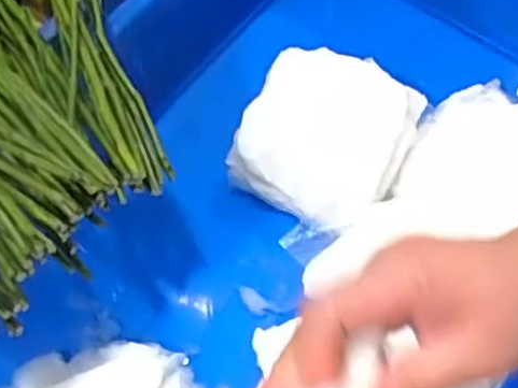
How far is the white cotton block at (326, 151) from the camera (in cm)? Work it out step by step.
Edge pixels: (370, 60), (293, 216)
Real span ≈ 14.1 cm
Span in the image = √((370 - 293)² + (216 - 60)²) = 174 px
Focal length ≈ 710 px
Distance = focal length × real span / span in the image = 710 × 14.1 / 174 = 57.5 cm
